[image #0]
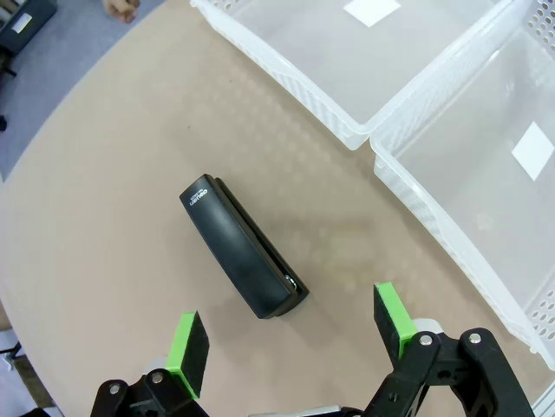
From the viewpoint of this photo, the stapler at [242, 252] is twenty-one centimetres away.
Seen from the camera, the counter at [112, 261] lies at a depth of twenty-six centimetres.
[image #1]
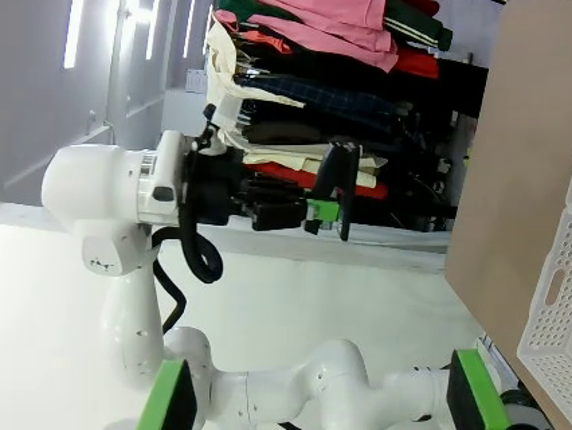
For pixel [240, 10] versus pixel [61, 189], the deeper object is pixel [240, 10].
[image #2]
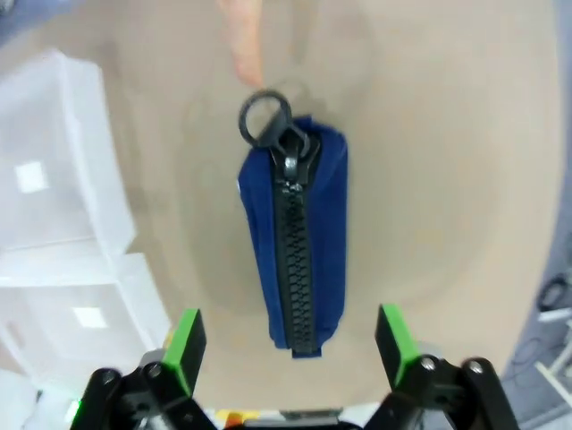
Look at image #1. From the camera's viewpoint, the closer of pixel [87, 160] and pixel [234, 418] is pixel [87, 160].
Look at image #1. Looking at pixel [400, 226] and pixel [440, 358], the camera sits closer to pixel [440, 358].
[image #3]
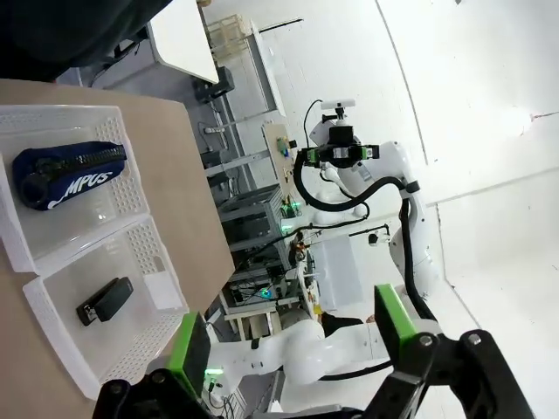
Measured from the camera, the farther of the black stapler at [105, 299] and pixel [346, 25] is pixel [346, 25].
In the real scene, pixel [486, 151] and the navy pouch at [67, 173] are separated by four hundred nineteen centimetres, point to point.
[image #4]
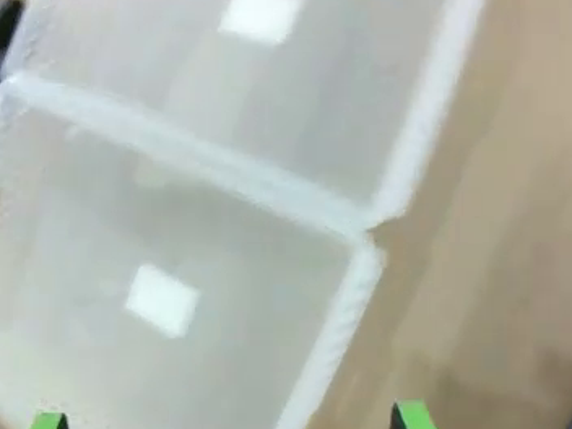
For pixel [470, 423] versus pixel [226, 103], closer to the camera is pixel [470, 423].
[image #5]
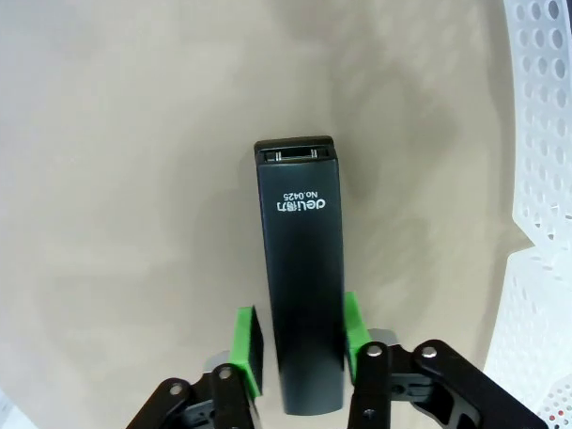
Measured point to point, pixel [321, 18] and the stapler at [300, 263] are eleven centimetres apart.
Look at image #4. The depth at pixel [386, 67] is thirty-four centimetres.
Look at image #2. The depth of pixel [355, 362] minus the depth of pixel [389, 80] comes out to thirteen centimetres.
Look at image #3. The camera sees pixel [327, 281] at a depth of two hundred thirty-five centimetres.
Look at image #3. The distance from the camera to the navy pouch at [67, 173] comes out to thirty-seven centimetres.
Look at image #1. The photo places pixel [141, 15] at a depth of four hundred twenty-six centimetres.
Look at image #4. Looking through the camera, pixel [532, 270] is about thirty centimetres away.
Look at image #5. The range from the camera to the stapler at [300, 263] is thirteen centimetres.
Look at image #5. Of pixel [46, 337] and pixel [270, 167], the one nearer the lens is pixel [270, 167].
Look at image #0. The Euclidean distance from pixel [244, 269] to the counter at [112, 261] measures thirteen centimetres.
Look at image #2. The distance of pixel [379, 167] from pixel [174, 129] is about twenty centimetres.
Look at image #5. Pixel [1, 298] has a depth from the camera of sixteen centimetres.
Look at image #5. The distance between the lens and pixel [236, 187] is sixteen centimetres.
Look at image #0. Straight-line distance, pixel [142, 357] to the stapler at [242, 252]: fourteen centimetres.
